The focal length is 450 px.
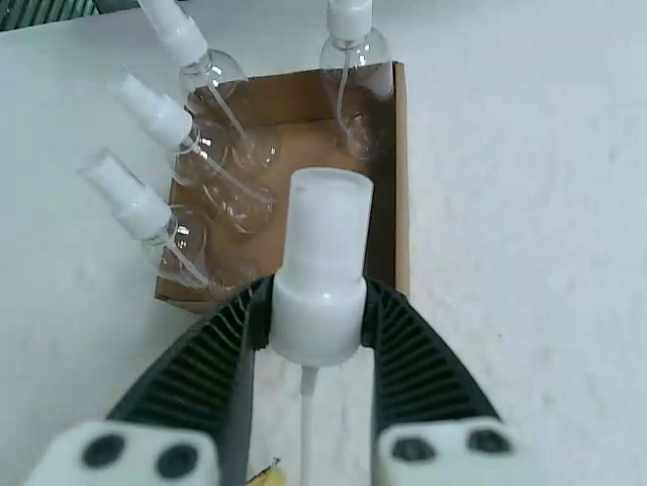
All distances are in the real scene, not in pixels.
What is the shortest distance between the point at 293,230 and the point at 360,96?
0.214 m

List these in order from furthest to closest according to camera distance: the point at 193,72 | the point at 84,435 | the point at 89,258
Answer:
1. the point at 89,258
2. the point at 193,72
3. the point at 84,435

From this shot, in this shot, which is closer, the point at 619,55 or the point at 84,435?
the point at 84,435

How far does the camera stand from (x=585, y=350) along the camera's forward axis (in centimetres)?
28.6

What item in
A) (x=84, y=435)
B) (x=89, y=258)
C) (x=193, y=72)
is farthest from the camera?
(x=89, y=258)

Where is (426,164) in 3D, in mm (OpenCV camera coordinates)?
(74, -62, 360)

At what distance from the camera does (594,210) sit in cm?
32.2

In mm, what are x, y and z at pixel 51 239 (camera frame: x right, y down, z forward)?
(-254, -4, 414)

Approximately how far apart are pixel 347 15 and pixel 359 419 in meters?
0.252

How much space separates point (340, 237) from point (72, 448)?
2.79 inches

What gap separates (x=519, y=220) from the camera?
330 millimetres

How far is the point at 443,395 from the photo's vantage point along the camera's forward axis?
0.090 meters

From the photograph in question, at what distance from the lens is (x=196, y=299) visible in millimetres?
312

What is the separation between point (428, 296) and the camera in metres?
0.318

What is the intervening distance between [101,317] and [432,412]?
355 millimetres

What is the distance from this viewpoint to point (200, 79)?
285mm

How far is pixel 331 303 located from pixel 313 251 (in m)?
0.015

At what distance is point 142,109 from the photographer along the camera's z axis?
0.241 m

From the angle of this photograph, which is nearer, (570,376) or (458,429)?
(458,429)

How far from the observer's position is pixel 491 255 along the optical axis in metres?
0.322

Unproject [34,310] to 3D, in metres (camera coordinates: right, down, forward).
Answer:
(-0.253, 0.057, 0.389)

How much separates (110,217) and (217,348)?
14.00 inches

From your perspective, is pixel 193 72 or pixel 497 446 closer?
pixel 497 446
